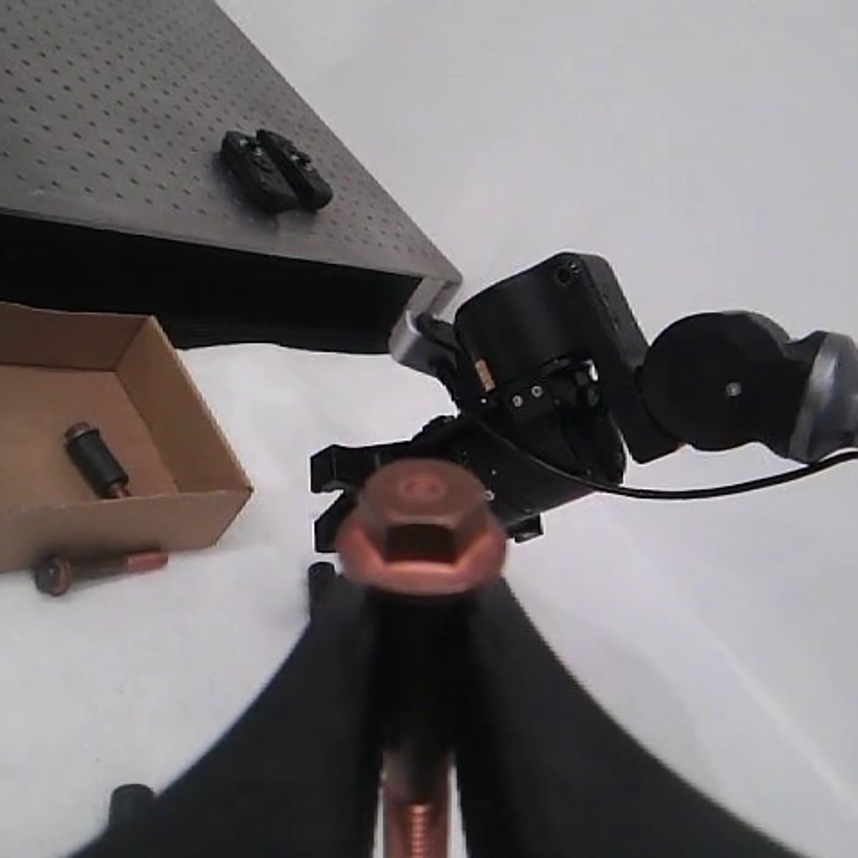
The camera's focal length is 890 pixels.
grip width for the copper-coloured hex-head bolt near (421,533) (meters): 0.018
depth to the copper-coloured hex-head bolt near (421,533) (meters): 0.095
